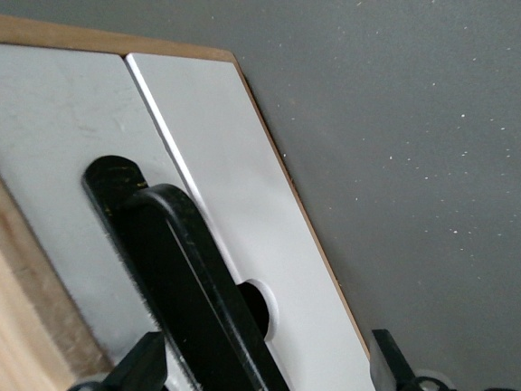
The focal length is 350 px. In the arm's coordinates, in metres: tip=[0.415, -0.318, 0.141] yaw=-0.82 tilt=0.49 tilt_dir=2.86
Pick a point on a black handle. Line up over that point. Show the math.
Black handle: at (194, 300)
Going straight down, the gripper lands at: (269, 353)
Error right in the picture ≈ -0.031 m
Error up in the picture ≈ 0.028 m
Picture right, in the arm's axes = (cos(yaw), sin(yaw)) = (cos(-0.82), sin(-0.82)) = (0.682, -0.731)
Picture up, in the arm's axes = (-sin(yaw), cos(yaw)) = (0.731, 0.682)
Move = error right × picture right + error up × picture up = -0.031 × (0.682, -0.731) + 0.028 × (0.731, 0.682) = (-0.001, 0.042) m
Goal = tip + move = (0.415, -0.318) + (-0.001, 0.042) = (0.414, -0.276) m
Length of the move = √((-0.001)² + 0.042²) = 0.042 m
Lined up before the move (within 0.02 m)? 0.042 ≥ 0.02, so no
